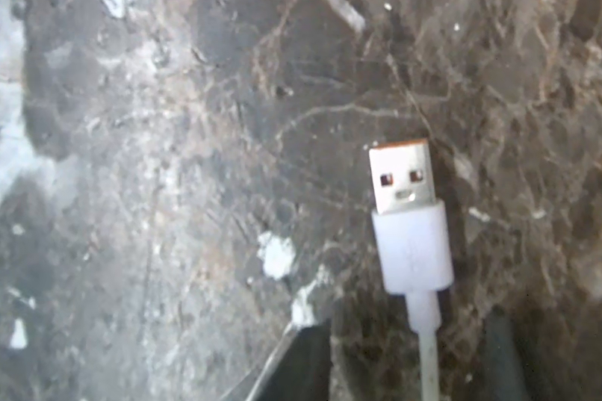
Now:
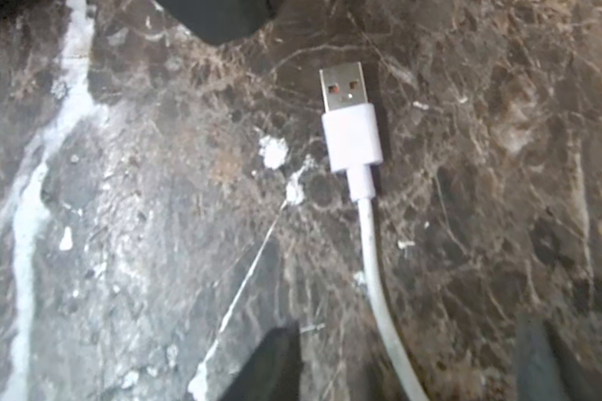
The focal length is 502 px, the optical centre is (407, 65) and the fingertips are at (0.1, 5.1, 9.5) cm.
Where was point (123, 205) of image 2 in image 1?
[84, 301]
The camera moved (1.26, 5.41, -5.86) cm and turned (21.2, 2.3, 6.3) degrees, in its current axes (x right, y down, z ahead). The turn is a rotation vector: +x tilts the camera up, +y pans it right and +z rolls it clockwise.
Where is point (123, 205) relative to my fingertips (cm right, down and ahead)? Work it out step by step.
Match in image 1: (84, 301)
Lens distortion: small
With the camera's turn undone = (84, 301) rotated by (-21.2, -2.3, -6.3) degrees = (-11, 662)
Parallax in y = 662 - 205 = 457 px
Pixels from centre = 662 - 65 = 597 px
Depth = (focal length * move down - pixels from centre * move ahead) / parallax = (502 * 5.41 - 597 * (-5.86)) / 457 = (2715.82 - (-3498.42)) / 457 = 6214.24 / 457 = 13.6 cm
Right of the camera: about -7.7 cm
Down from the camera: about 3.5 cm
Offset = (right, down, depth) - fingertips = (-7.7, 3.5, 13.6) - (0.1, 5.1, 9.5) = (-7.8, -1.6, 4.1) cm
Between the fingers? no
